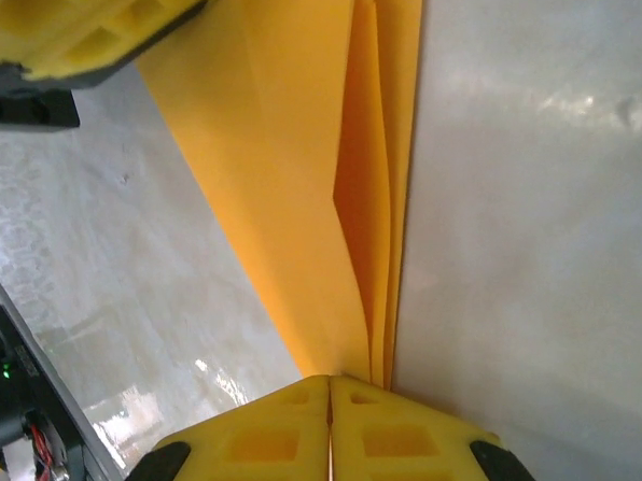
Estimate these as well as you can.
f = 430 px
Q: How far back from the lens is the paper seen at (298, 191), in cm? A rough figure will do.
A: 8
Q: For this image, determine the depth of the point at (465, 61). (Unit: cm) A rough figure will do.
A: 6
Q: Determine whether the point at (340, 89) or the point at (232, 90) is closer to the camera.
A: point at (340, 89)
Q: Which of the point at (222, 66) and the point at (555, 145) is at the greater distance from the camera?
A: point at (222, 66)
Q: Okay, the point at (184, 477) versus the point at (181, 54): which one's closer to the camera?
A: point at (184, 477)
